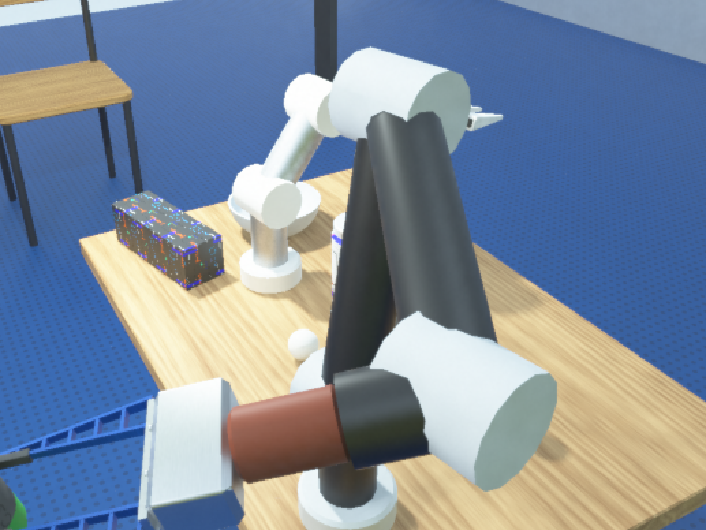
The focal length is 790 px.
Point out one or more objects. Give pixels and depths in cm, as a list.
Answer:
- box (170,239): 114.6 cm
- ball (302,344): 100.1 cm

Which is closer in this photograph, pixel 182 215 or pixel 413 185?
pixel 413 185

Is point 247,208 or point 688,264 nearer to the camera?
point 247,208

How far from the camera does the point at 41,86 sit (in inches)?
100.29

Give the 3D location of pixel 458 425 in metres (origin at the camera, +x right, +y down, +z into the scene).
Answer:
(0.056, 0.086, 0.436)

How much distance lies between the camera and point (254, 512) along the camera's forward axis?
2.677 feet

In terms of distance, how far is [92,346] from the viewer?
2124mm

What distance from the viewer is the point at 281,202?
1.087 meters

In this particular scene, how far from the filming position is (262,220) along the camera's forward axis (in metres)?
1.079

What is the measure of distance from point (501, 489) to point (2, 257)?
6.956 feet

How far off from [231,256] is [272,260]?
0.412 ft

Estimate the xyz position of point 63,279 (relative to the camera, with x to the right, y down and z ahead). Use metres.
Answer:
(-0.897, 0.045, 2.402)

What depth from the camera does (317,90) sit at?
1069mm

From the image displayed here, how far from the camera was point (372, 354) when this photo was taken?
0.693 m

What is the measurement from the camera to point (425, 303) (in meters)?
0.489

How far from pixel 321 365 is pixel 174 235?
50.2 centimetres

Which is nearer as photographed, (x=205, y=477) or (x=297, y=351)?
(x=205, y=477)

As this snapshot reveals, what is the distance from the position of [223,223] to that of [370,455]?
3.016 ft
